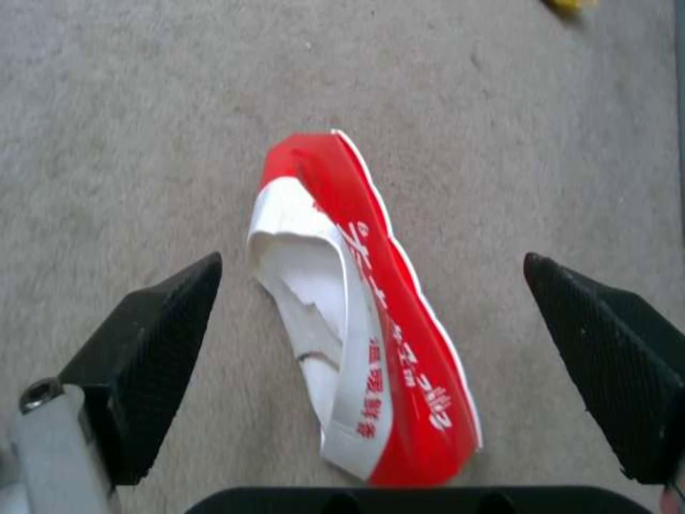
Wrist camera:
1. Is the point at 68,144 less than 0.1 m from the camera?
No
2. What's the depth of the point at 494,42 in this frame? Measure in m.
0.369 m
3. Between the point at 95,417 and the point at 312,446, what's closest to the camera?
The point at 95,417
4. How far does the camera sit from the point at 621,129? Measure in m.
0.389 m
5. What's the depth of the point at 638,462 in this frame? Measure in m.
0.076 m
